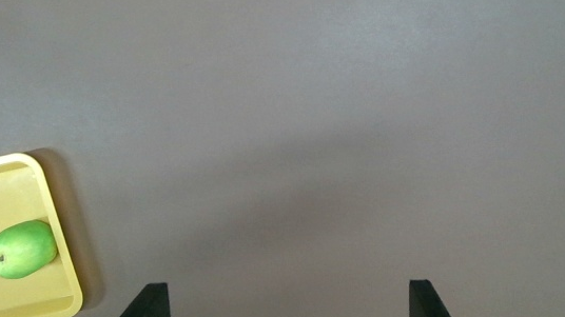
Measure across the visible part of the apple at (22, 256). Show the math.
Real span: about 7.3 cm
Endpoints: (12, 227), (29, 274)
Span in pixels = sqrt((29 - 12)^2 + (274 - 227)^2) = 50 px
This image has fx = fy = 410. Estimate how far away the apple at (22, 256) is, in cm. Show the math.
Depth = focal length * real span / span in pixels = 410 * 7.3 / 50 = 59.9 cm
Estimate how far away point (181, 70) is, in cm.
58.5
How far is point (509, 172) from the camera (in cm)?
58.1
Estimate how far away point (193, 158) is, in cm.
60.3
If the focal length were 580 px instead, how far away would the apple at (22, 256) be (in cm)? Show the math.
Depth = focal length * real span / span in pixels = 580 * 7.3 / 50 = 84.7 cm
